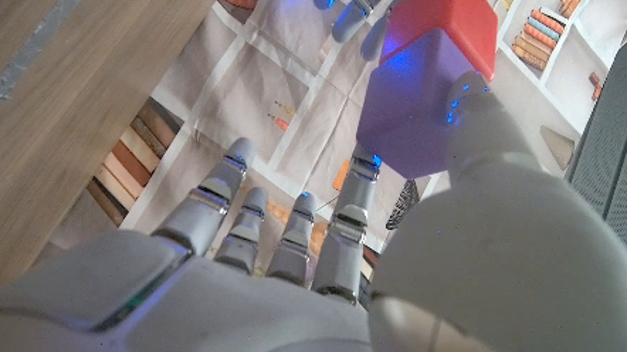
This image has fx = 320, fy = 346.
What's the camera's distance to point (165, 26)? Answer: Close to 43.2 cm.
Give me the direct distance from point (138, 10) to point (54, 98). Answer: Looks like 12.0 cm.
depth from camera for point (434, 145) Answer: 12.9 cm.
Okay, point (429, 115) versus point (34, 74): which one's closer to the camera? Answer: Going with point (429, 115).
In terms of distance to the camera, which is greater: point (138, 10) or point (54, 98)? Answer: Point (138, 10) is farther.
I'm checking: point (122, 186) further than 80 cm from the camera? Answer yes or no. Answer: no
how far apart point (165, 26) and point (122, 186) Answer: approx 22.2 cm
